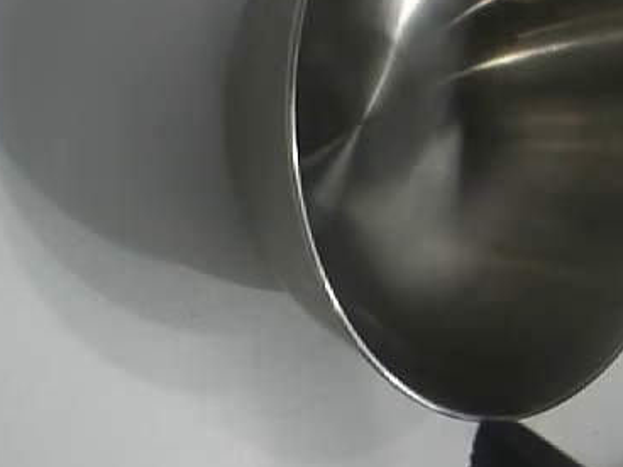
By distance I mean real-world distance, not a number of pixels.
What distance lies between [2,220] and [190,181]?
0.07 meters

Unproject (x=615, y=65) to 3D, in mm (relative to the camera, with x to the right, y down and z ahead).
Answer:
(103, -57, 314)

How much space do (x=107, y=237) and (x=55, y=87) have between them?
5.2 cm

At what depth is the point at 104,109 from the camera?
280mm

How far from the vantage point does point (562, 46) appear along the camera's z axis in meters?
0.32

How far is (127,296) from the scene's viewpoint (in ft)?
0.97

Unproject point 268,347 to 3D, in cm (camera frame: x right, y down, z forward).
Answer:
(-1.7, 4.5, 33.6)

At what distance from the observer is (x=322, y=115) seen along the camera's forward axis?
1.037 ft

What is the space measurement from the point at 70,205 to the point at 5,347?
5.0cm

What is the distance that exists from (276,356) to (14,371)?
0.344 feet

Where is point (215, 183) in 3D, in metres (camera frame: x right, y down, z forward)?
(-0.034, -0.018, 0.311)

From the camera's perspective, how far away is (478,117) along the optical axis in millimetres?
337

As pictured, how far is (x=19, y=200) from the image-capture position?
26.7cm

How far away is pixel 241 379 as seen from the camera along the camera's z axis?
0.33m

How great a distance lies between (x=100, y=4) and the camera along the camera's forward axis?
0.27 meters

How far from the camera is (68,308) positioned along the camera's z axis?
0.28 meters

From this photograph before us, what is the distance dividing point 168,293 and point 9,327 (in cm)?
5.9

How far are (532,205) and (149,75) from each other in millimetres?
145
